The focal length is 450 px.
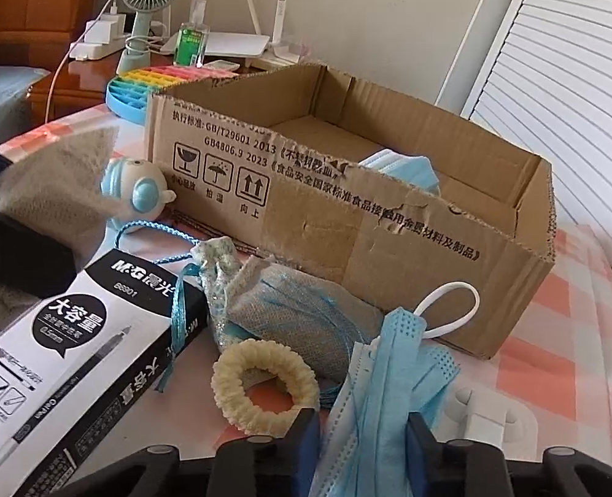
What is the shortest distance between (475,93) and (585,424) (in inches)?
35.16

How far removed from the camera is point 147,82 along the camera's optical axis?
478 mm

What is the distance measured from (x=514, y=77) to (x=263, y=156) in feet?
2.450

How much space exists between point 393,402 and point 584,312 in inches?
10.75

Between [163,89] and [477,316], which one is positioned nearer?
[477,316]

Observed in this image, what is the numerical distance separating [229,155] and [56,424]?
17.0 centimetres

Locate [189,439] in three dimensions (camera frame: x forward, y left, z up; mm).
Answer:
(173, 50, -77)

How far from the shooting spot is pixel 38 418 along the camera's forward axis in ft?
0.459

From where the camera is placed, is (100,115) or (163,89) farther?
(100,115)

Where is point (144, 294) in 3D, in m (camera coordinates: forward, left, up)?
(0.204, 0.076, -0.019)

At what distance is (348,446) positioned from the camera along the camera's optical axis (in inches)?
5.10

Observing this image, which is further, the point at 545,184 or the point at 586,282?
the point at 586,282

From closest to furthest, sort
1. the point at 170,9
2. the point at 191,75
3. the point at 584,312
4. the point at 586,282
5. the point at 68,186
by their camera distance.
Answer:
the point at 68,186
the point at 584,312
the point at 586,282
the point at 191,75
the point at 170,9

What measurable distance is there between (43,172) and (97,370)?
3.27 inches

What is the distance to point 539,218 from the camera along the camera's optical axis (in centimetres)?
29.3

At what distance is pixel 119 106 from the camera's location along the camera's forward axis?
42.0 centimetres

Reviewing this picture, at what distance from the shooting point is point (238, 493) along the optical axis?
7.1 cm

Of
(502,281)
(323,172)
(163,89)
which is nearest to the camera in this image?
(502,281)

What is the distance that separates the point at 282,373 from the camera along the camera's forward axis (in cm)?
19.0

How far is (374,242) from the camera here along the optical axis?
24.1 centimetres

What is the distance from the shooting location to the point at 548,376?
0.812 ft

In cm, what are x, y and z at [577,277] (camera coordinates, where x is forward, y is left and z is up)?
(36.6, -24.8, -2.0)

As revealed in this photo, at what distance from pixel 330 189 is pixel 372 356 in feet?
0.358
